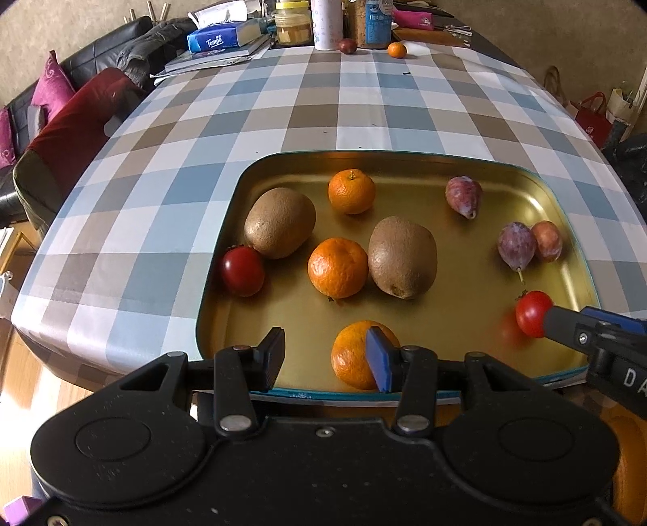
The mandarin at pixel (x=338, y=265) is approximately 4.1 centimetres in width.
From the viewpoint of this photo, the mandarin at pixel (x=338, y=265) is 20.1 centimetres away.
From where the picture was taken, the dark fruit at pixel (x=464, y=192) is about 23.9 centimetres away.
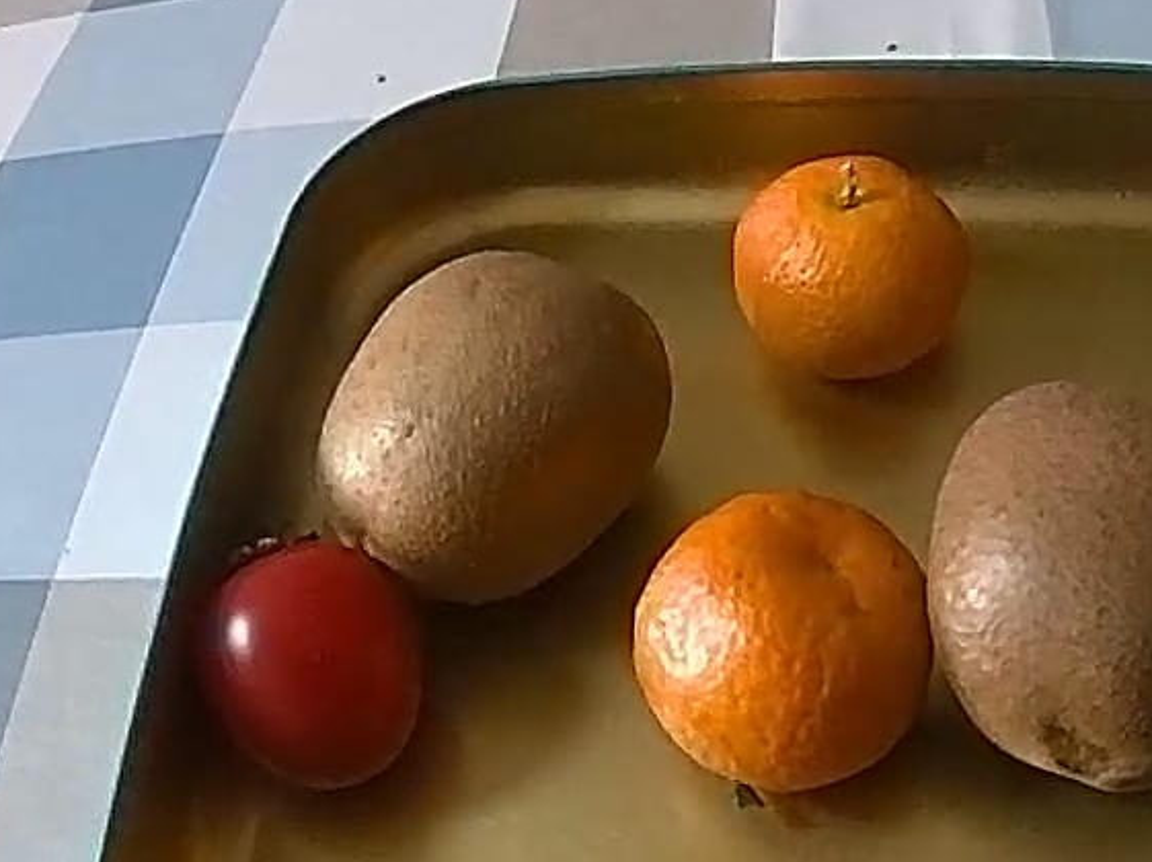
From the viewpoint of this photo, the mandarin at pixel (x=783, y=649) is 20.7 centimetres away.
